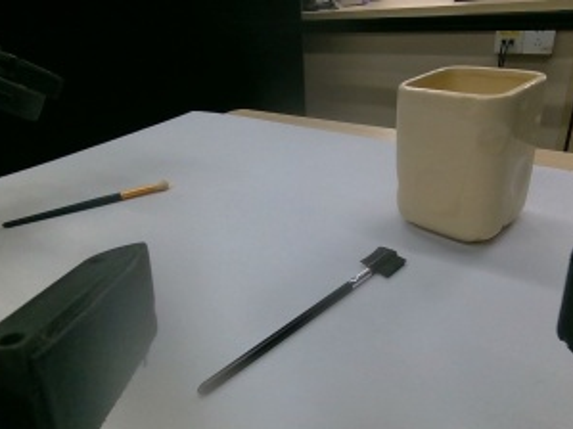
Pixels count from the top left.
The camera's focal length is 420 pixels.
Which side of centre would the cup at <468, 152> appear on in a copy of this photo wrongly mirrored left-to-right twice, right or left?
right
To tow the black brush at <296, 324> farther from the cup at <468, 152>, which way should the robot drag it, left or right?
left
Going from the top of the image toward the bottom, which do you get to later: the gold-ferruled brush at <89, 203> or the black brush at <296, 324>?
the black brush
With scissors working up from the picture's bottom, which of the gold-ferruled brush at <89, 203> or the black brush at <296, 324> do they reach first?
the black brush
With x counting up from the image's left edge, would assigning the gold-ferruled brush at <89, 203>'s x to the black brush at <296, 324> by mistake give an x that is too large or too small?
too small
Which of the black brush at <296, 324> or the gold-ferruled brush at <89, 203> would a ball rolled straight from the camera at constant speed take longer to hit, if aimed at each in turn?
the gold-ferruled brush
